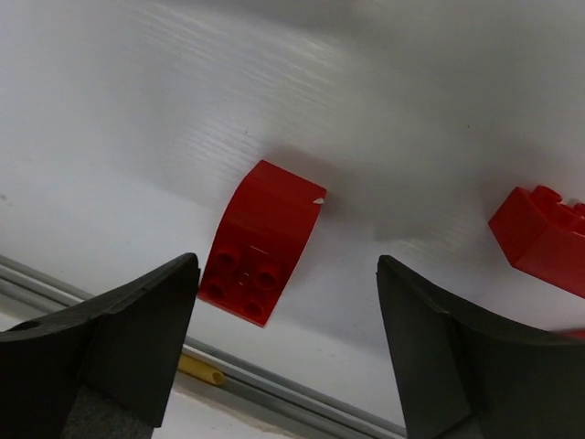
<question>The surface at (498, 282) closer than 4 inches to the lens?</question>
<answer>no</answer>
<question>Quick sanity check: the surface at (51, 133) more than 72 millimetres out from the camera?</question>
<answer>yes</answer>
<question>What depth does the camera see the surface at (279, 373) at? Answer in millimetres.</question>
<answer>Roughly 216 millimetres from the viewpoint.</answer>
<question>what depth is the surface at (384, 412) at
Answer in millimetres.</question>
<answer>I'd say 214 millimetres.</answer>
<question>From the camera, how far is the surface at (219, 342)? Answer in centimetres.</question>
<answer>Around 21.4 centimetres.</answer>
